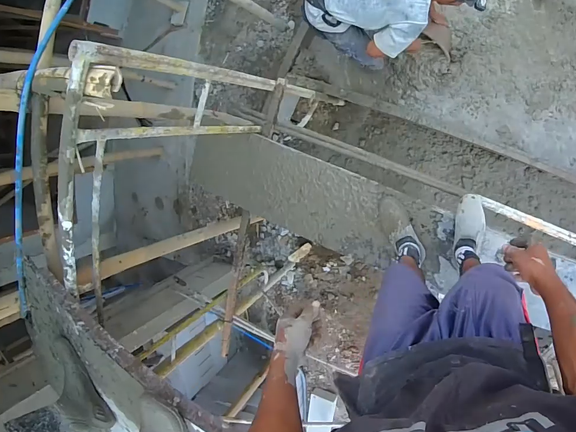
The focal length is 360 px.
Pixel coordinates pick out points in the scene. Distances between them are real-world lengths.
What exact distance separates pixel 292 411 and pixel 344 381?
13.9 centimetres

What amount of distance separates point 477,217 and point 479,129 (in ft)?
2.772

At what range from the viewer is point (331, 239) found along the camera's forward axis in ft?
4.528

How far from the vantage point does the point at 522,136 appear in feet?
5.301

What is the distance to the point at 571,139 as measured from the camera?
1.518m

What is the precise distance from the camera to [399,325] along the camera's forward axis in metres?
0.659

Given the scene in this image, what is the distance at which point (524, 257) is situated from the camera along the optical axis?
1.698 feet

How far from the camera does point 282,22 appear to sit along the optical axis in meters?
2.274

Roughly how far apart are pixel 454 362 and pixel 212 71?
989mm

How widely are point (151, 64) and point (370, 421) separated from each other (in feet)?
2.908

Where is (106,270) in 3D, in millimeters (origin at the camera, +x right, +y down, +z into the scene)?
(-761, 237, 1345)

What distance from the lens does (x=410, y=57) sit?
67.66 inches

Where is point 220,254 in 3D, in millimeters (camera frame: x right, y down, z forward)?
(-577, 328, 3015)

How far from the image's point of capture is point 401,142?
2.082 metres

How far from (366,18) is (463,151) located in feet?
3.467

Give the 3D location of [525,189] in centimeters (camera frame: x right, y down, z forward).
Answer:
(138.6, -13.2, 179.3)

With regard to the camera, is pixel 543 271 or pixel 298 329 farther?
pixel 298 329

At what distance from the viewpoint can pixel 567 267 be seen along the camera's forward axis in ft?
3.322

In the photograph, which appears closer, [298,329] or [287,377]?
[287,377]

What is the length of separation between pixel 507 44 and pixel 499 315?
1717 millimetres
